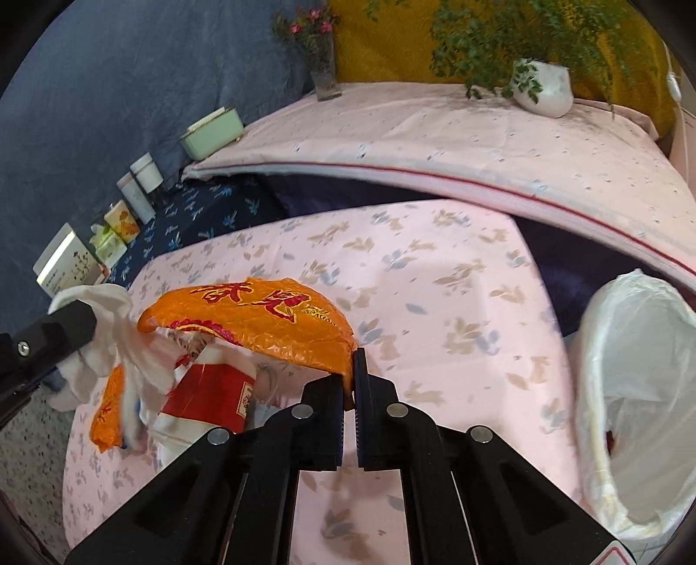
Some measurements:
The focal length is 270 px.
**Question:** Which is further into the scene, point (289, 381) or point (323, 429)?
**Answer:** point (289, 381)

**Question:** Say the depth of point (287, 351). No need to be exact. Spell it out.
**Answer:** ten centimetres

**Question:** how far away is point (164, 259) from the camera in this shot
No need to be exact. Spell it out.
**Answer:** forty-four centimetres

